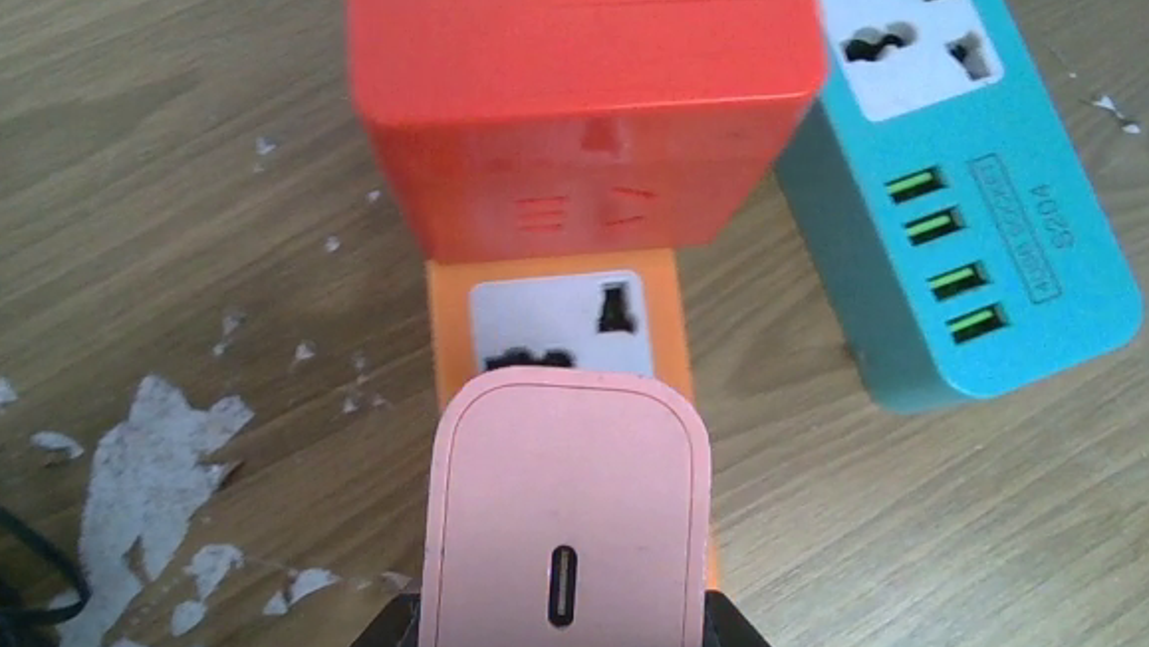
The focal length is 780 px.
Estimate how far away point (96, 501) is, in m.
0.17
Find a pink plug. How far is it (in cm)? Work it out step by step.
Pixel: (562, 614)
Edge pixels: (423, 580), (702, 598)
Span in the image = sqrt((702 - 423)**2 + (598 - 580)**2) = 280 px
Physical span ~ 2.7 cm
Distance from the camera = focal length * physical span / span in the image = 780 * 2.7 / 280 = 7.5 cm
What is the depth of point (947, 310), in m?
0.16
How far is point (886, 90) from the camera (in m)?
0.16
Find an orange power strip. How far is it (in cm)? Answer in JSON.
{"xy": [558, 320], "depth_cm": 15.0}
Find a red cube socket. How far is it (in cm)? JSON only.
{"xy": [576, 58], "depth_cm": 9.4}
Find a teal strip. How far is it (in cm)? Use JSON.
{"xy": [955, 217], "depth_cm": 16.2}
